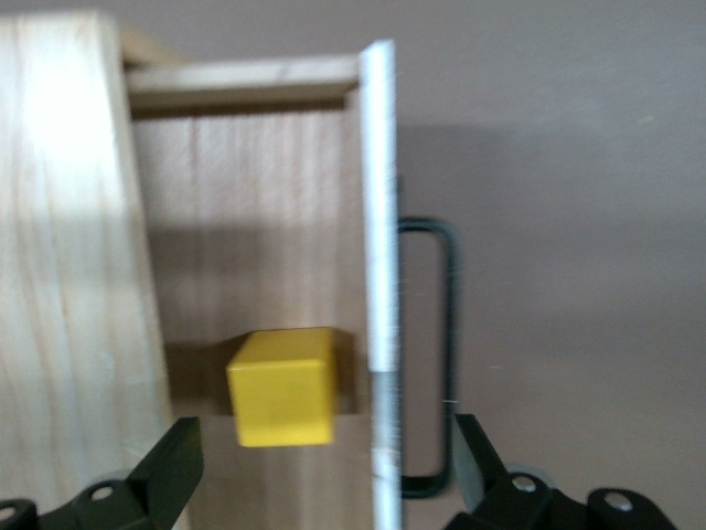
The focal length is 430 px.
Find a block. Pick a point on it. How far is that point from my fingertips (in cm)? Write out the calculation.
Where the fingertips would meet: at (327, 422), depth ≈ 16.4 cm
Block: at (282, 369), depth ≈ 21.4 cm
Ahead = object depth - fingertip depth = 21.4 - 16.4 = 5.0 cm
Right of the fingertips ≈ -2.6 cm
Down from the fingertips ≈ -0.8 cm
Distance = √(ahead² + right² + down²) = √(5.0² + (-2.6)² + (-0.8)²) = 5.7 cm
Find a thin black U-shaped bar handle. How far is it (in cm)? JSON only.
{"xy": [423, 486], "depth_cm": 25.4}
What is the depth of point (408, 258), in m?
0.38
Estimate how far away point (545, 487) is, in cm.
10.3
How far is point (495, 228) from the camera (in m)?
0.36
